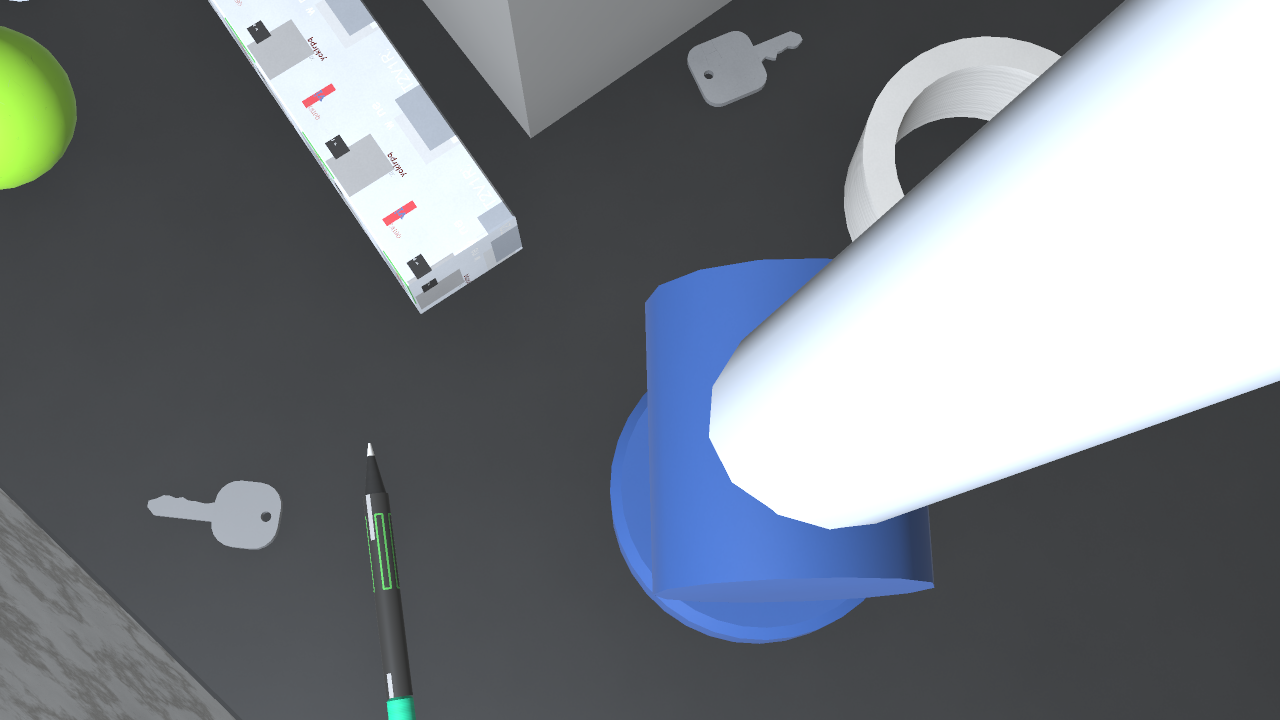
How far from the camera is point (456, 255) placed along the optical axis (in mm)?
532

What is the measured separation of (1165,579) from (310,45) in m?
0.386

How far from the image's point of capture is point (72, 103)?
55.7cm

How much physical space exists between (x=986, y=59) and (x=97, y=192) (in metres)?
0.355

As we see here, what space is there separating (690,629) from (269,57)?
27.1cm

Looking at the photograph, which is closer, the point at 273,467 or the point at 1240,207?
the point at 1240,207

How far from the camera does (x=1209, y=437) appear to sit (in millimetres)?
556

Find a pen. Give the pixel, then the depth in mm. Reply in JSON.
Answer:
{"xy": [387, 595], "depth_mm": 529}

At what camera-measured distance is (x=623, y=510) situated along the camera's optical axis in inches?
20.16

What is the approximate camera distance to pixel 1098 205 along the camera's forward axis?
205 millimetres

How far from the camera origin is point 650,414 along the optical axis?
43.0cm

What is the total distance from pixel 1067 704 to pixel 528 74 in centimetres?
30.8

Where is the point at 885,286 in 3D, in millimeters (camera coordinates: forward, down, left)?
(278, -14, -48)

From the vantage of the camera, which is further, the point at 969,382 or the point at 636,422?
the point at 636,422

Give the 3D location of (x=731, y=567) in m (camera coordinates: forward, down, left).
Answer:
(0.387, 0.056, -0.025)

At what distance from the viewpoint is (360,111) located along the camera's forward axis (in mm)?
544

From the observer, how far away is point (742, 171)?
58.1 centimetres

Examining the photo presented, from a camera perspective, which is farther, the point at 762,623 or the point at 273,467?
the point at 273,467
